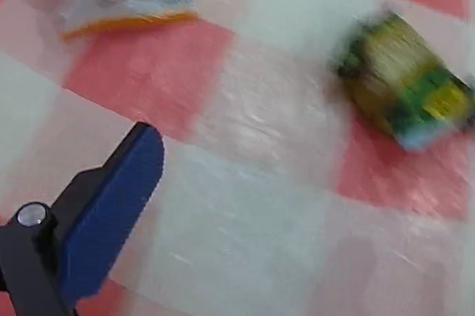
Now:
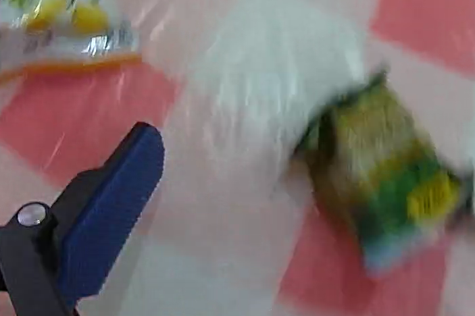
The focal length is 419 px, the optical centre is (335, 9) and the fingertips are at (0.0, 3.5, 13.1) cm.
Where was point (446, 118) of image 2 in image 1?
[450, 47]
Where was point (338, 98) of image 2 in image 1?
[366, 28]
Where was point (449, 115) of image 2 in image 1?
[451, 45]
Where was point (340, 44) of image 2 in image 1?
out of view
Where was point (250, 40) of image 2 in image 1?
out of view
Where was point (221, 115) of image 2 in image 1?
[269, 53]
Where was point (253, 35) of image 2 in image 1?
out of view
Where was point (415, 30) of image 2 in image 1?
out of view
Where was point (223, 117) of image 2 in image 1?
[271, 55]
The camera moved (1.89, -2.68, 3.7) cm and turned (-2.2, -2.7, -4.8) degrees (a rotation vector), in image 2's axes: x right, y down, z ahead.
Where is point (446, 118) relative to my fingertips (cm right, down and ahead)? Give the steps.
Same point in image 1: (450, 47)
Lens distortion: small
With the camera's turn undone = (450, 47) rotated by (2.2, 2.7, 4.8) degrees = (468, 42)
Parallax in y = 42 − 118 = -76 px
Pixels from centre = 42 − 9 = 33 px
Depth = (focal length × move down − pixels from centre × move ahead) / parallax = (419 × (-2.68) − 33 × 3.7) / (-76) = (-1122.92 − 122.1) / (-76) = -1245.02 / (-76) = 16.4 cm
Right of the camera ≈ 4.6 cm
Down from the camera ≈ 4.5 cm
From the fingertips = (right, down, depth) − fingertips = (4.6, 4.5, 16.4) − (0.0, 3.5, 13.1) = (4.6, 1.0, 3.3) cm
Between the fingers? no
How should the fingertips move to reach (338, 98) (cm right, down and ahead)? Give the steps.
Same point in image 1: (366, 28)
Lens distortion: small
With the camera's turn undone = (366, 28) rotated by (2.2, 2.7, 4.8) degrees = (385, 15)
Parallax in y = 15 − 98 = -83 px
Pixels from centre = 15 − 9 = 6 px
Depth = (focal length × move down − pixels from centre × move ahead) / parallax = (419 × (-2.68) − 6 × 3.7) / (-83) = (-1122.92 − 22.2) / (-83) = -1145.12 / (-83) = 13.8 cm
Right of the camera = (x − centre x) × depth / focal length = (338 − 335) × 13.8 / 419 = 0.1 cm
Down from the camera = (y − centre y) × depth / focal length = (98 − 9) × 13.8 / 419 = 2.9 cm
From the fingertips = (right, down, depth) − fingertips = (0.1, 2.9, 13.8) − (0.0, 3.5, 13.1) = (0.1, -0.6, 0.7) cm
Between the fingers? maybe
